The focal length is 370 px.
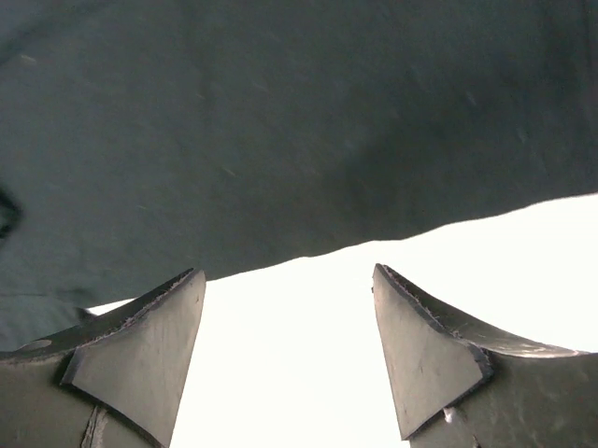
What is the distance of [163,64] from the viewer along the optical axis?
220mm

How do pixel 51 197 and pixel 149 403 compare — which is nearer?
pixel 149 403

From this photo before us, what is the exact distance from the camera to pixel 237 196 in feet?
0.800

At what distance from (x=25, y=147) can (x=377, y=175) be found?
25.4 cm

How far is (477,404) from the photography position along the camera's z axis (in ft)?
0.202

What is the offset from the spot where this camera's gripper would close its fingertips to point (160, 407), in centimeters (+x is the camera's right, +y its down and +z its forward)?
(-3.4, 3.1, -4.8)

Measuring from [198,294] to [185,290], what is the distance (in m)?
0.018

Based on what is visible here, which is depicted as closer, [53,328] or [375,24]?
[375,24]

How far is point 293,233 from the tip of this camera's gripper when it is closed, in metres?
0.097

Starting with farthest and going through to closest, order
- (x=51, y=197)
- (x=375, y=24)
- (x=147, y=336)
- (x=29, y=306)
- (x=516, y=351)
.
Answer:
(x=29, y=306)
(x=51, y=197)
(x=375, y=24)
(x=147, y=336)
(x=516, y=351)

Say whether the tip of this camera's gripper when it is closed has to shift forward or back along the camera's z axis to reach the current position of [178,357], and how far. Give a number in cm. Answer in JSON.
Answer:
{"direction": "back", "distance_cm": 3.3}

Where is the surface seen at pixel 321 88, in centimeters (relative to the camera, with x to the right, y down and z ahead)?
(1.2, -7.7, 20.5)

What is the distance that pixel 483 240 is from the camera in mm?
219

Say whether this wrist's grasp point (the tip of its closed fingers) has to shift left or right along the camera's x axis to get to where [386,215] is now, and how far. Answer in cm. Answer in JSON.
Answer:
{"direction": "right", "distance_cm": 5.7}

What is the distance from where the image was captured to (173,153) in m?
0.242

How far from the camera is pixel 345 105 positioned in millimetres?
205

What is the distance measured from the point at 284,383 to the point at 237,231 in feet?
0.456

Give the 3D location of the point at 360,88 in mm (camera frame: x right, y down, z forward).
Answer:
(32, -75, 200)

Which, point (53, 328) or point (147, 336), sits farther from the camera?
point (53, 328)

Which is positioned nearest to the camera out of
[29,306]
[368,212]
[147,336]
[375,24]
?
[147,336]

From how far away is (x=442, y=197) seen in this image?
21.2cm

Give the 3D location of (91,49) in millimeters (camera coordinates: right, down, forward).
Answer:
(-131, -110, 227)

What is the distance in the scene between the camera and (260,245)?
0.255 metres

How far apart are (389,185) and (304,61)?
0.277 ft

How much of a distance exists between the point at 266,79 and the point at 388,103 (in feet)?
0.228

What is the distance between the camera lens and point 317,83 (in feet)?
0.669
